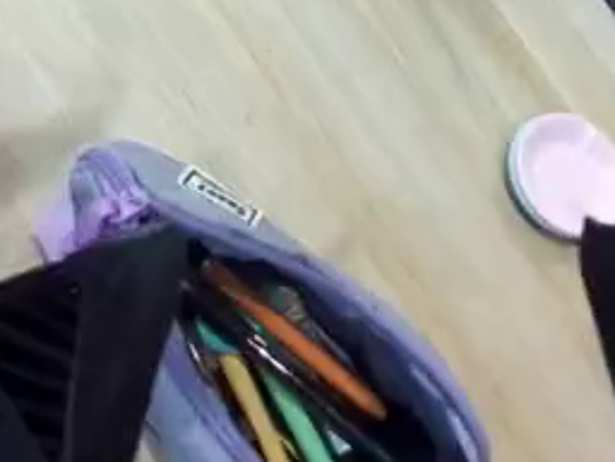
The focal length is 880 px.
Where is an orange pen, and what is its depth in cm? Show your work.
Position in the image: (282, 330)
Edge pixels: (202, 263), (385, 416)
Apparent size = √((385 - 202)² + (416 - 263)²) = 239 px
Actual size ≈ 11.1 cm
Distance from the camera = focal length · actual size / apparent size = 880 · 11.1 / 239 = 40.9 cm
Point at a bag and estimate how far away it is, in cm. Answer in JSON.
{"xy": [138, 193], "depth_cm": 33.5}
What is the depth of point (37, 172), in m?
0.417
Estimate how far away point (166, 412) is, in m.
0.368
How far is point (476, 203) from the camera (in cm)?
51.0
